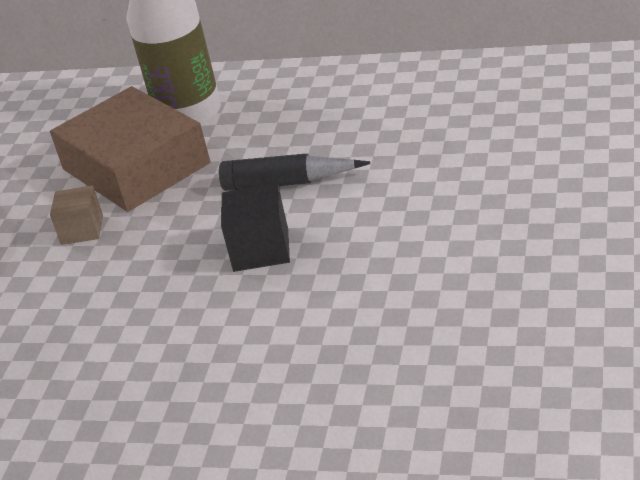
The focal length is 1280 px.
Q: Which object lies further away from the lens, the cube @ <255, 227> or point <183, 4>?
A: point <183, 4>
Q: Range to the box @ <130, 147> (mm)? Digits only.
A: 772
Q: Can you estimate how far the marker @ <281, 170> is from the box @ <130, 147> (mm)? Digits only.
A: 94
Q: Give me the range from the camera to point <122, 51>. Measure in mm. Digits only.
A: 1209
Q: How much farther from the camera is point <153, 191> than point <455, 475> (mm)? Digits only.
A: 213
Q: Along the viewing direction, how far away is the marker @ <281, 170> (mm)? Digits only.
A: 756
